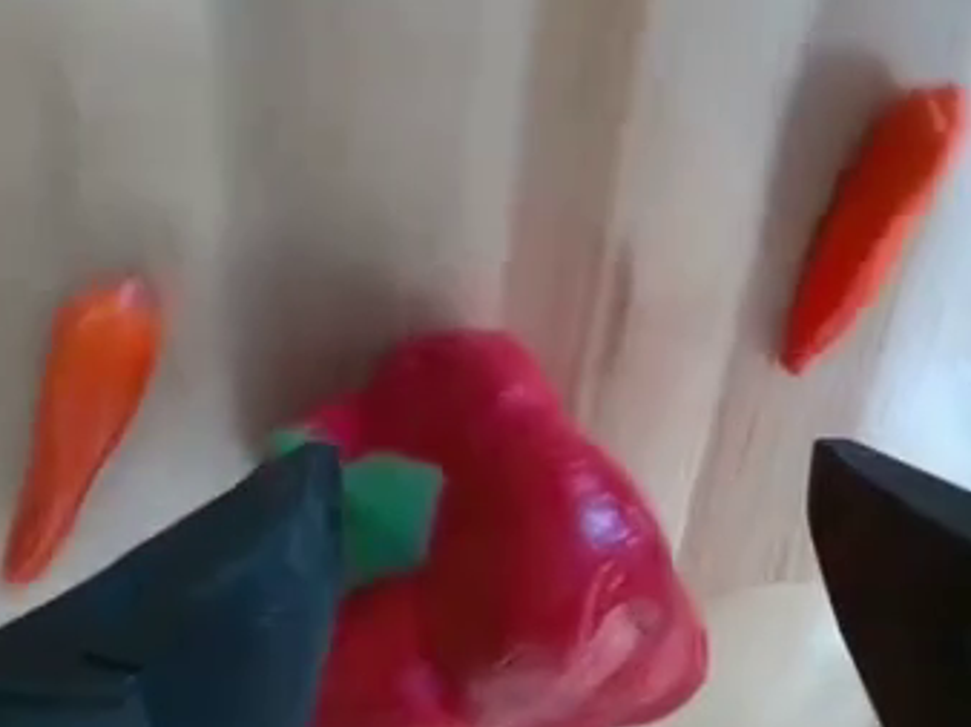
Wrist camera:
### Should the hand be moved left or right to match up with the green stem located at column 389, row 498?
Left

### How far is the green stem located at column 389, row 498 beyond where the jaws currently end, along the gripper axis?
About 1.2 cm

